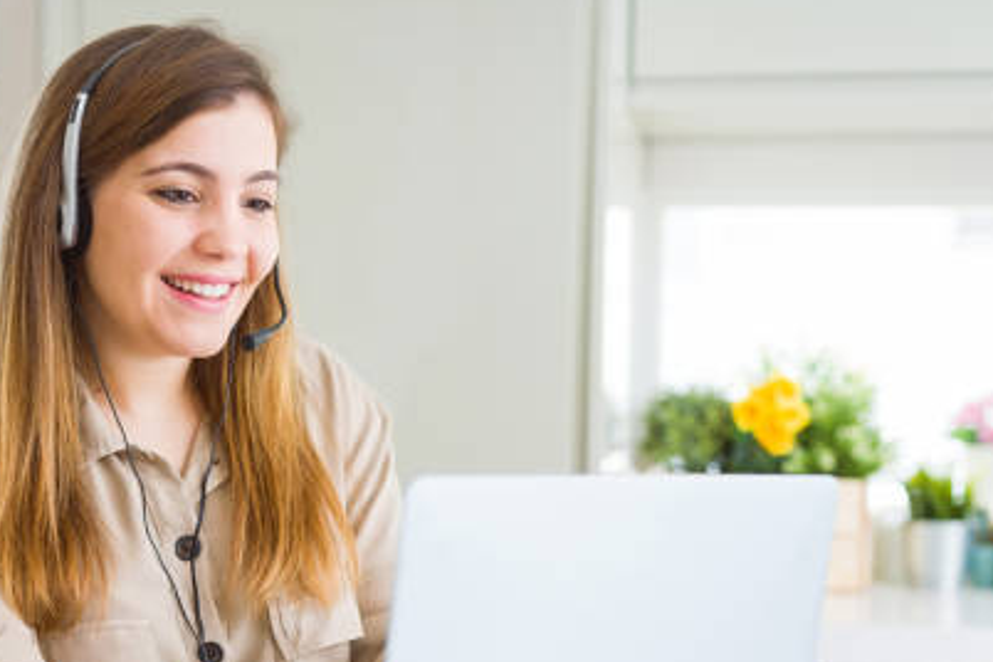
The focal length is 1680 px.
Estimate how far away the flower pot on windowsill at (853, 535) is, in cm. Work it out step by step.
Edge pixels: (854, 478), (849, 593)
Physical size ≈ 17.9 cm
Size in pixels = √((854 − 849)² + (593 − 478)²) = 115 px
Depth = focal length × physical size ÷ size in pixels = 1680 × 17.9 ÷ 115 = 261.5 cm
